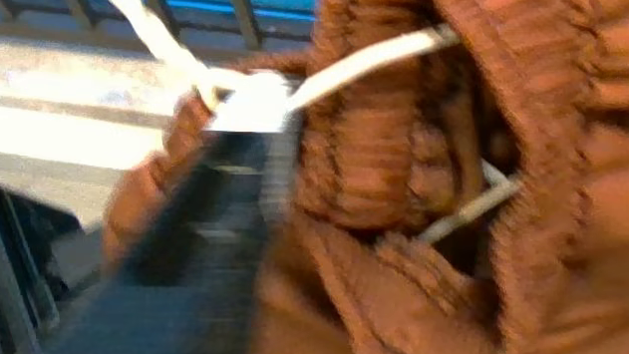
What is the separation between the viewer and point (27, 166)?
4.297 ft

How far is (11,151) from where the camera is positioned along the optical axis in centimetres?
128.8

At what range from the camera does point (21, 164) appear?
131.0 cm

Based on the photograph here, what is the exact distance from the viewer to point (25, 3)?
3.634 feet

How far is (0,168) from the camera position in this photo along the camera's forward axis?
132.6cm

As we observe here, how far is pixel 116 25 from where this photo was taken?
3.457 ft
